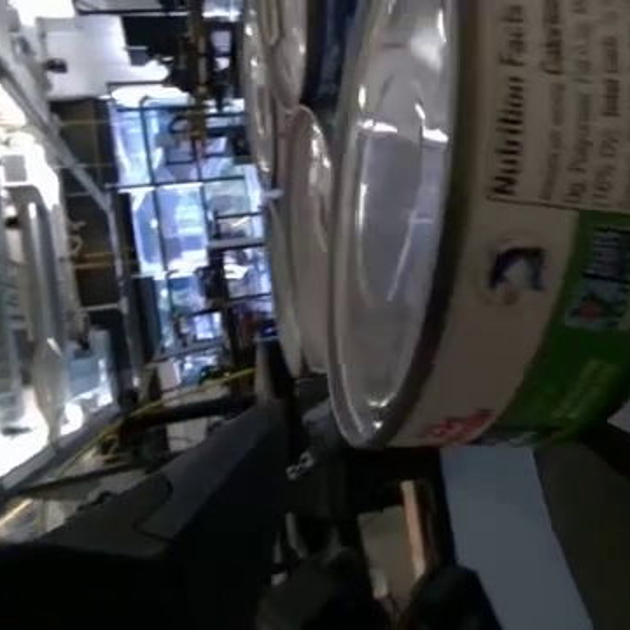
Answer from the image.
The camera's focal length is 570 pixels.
The lateral move that lines the hand up with the green-and-white label near <585, 263> is 1.7 cm right.
For the jaws to point directly at the green-and-white label near <585, 263>, the camera frame direction is up.
